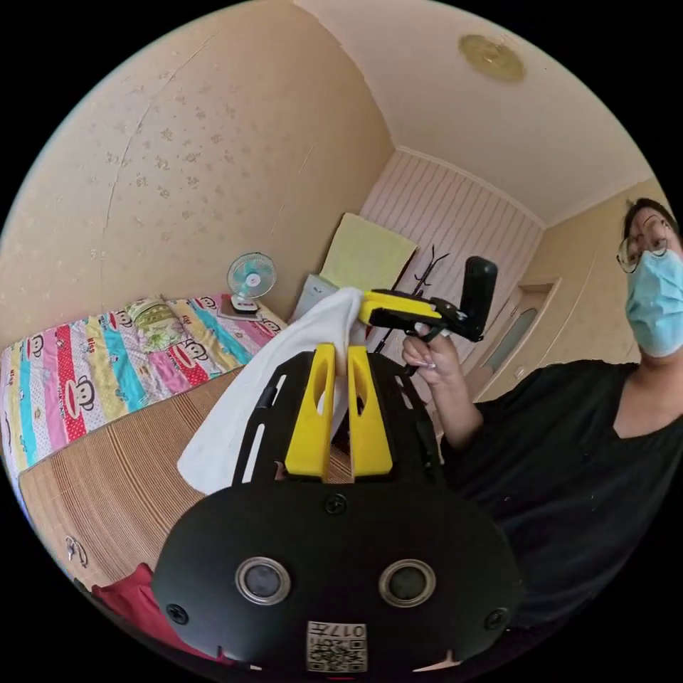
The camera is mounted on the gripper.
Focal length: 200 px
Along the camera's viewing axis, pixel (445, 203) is 2127 millimetres out.
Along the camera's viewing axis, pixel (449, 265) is 2330 millimetres out.
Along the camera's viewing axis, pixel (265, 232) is 1609 millimetres out.
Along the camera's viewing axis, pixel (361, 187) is 2284 millimetres out.
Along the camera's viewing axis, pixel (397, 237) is 2161 millimetres out.
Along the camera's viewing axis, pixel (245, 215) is 1326 millimetres out.
